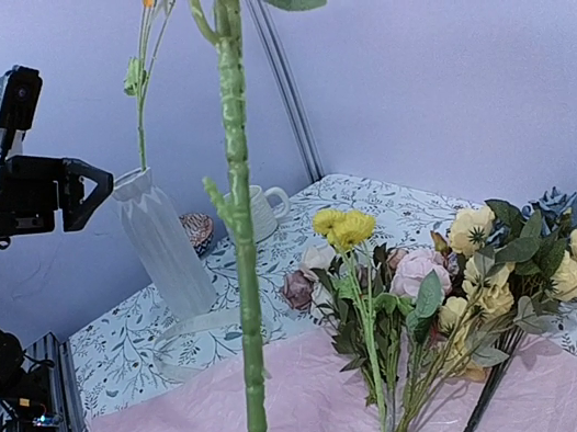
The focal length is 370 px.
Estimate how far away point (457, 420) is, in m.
0.29
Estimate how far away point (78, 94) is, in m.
0.61
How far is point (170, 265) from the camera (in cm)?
52.8
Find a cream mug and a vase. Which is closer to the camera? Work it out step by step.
Cream mug: pixel (264, 219), depth ≈ 70.6 cm
Vase: pixel (155, 230), depth ≈ 49.9 cm
Comparison: 49.9 < 70.6
Answer: vase
